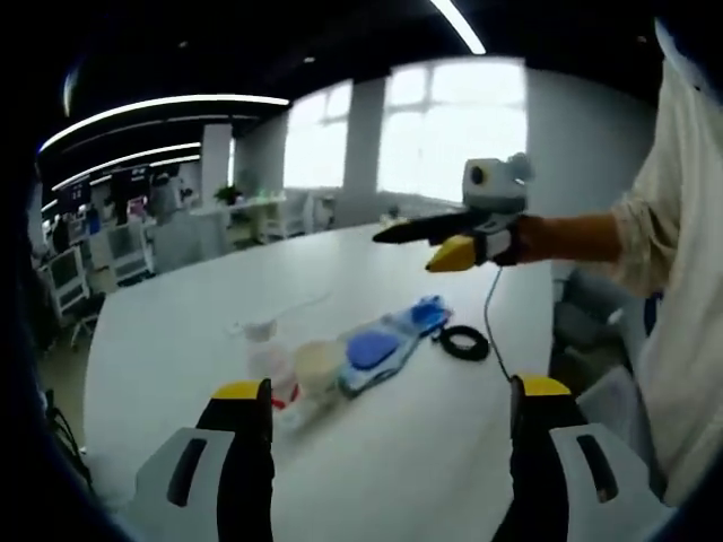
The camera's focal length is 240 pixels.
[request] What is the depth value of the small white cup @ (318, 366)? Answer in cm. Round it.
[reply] 30 cm.
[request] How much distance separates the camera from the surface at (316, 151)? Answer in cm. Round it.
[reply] 335 cm.
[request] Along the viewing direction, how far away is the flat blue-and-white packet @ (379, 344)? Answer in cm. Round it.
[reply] 45 cm.
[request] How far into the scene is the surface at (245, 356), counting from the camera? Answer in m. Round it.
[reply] 0.39 m.
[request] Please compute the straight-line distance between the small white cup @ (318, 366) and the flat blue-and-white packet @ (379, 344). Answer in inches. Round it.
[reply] 7 in.
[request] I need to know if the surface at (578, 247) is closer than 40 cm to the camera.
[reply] Yes.
